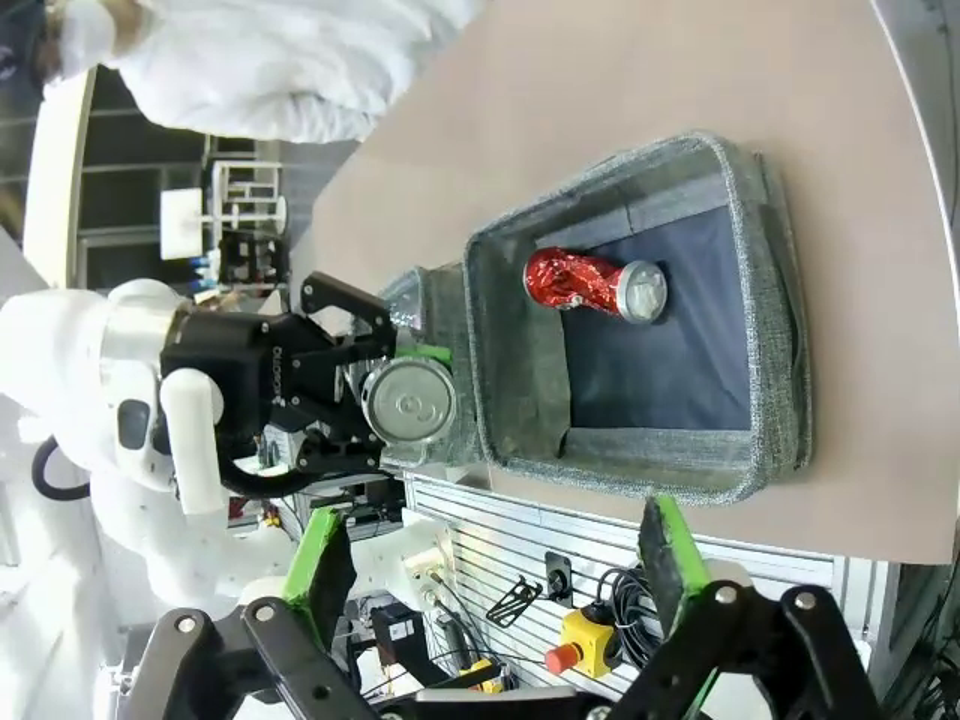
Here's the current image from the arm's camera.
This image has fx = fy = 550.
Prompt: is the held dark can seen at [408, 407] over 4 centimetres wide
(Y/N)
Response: Y.

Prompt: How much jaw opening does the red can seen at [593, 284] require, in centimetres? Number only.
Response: 4.1

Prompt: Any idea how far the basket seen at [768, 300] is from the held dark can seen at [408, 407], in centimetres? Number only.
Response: 22.6

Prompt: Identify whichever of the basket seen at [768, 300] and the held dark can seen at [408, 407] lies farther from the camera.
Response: held dark can

